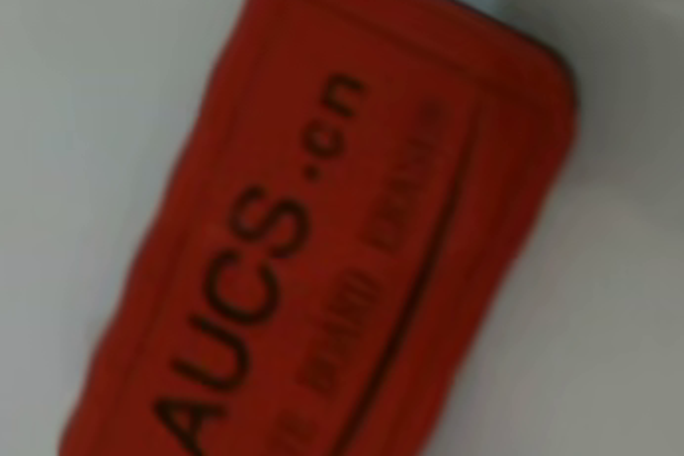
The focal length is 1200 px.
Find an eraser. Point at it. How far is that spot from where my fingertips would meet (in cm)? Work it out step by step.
Where the fingertips would meet: pixel (357, 401), depth: about 12.0 cm
Eraser: pixel (378, 145), depth: about 20.5 cm
Ahead = object depth - fingertip depth = 20.5 - 12.0 = 8.5 cm
Right of the fingertips: about 0.5 cm
Down from the fingertips: about -2.3 cm
Total distance = sqrt(ahead^2 + right^2 + down^2) = sqrt(8.5^2 + 0.5^2 + (-2.3)^2) = 8.8 cm
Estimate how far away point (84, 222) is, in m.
0.23
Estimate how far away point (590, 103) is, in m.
0.22
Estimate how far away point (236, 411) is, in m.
0.22
